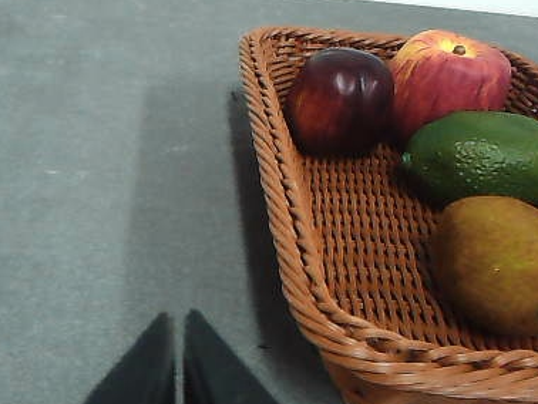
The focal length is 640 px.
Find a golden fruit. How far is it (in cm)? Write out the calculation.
Pixel: (508, 262)
Edges: (511, 198), (511, 335)
Apparent size = 335 - 198 = 137 px
Physical size ≈ 5.9 cm
Depth = focal length × physical size / apparent size = 640 × 5.9 / 137 = 27.6 cm
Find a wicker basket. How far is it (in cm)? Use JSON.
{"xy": [283, 202], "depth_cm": 26.4}
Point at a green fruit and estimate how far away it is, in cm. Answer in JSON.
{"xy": [484, 158], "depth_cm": 32.7}
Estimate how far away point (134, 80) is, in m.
0.48
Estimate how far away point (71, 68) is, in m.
0.49
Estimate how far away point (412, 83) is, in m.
0.38
